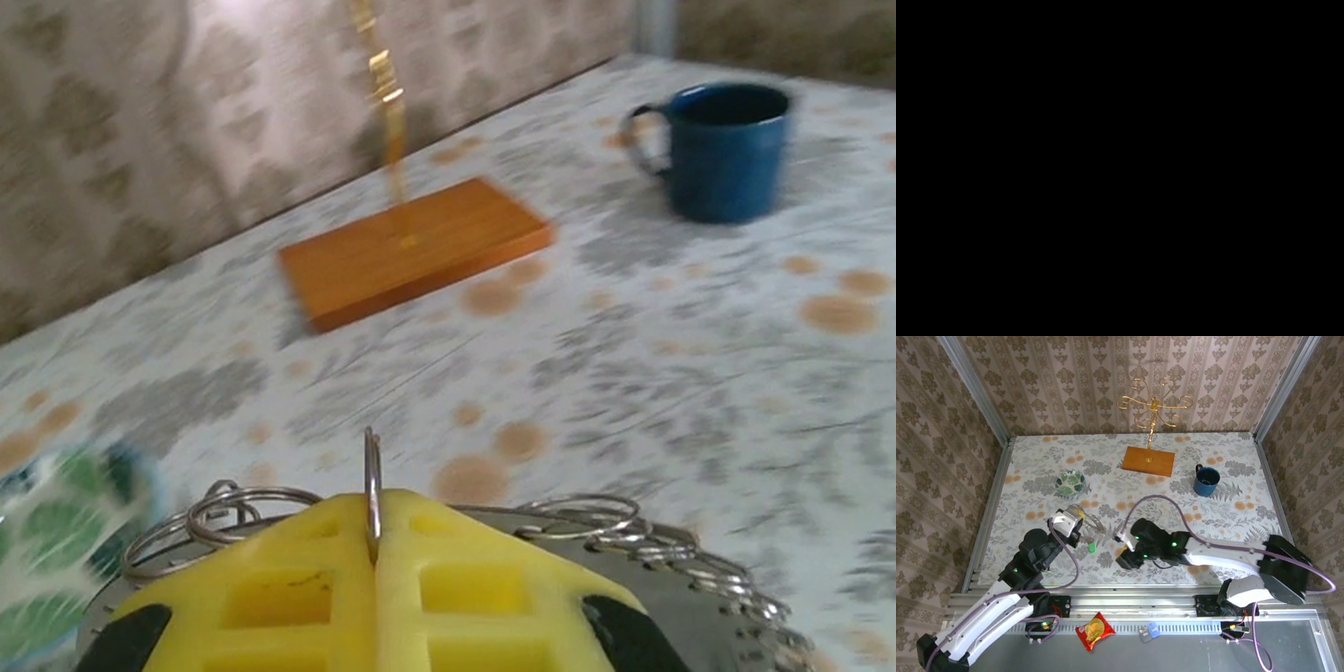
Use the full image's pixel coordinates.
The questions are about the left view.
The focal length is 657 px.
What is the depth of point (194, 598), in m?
0.065
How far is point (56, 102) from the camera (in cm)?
54.9
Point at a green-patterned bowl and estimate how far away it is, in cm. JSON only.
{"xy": [24, 571], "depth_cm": 35.3}
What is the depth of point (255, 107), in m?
0.643
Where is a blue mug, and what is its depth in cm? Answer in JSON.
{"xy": [720, 152], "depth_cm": 47.0}
